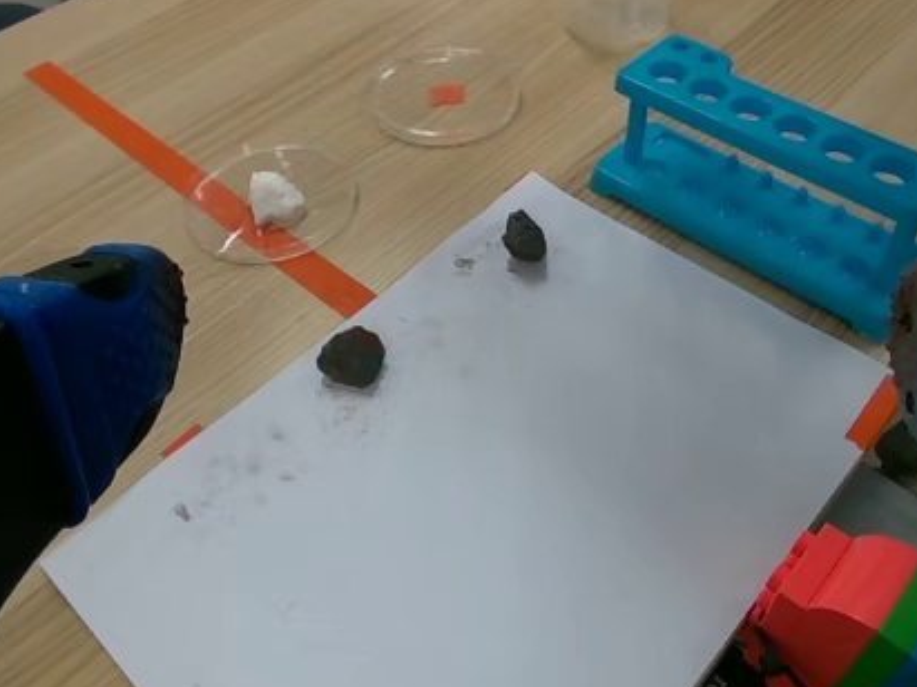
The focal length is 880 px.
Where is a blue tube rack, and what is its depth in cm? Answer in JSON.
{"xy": [840, 259], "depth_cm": 41.0}
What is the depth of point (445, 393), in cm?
38.5
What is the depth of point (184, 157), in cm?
50.7
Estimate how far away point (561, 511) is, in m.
0.343
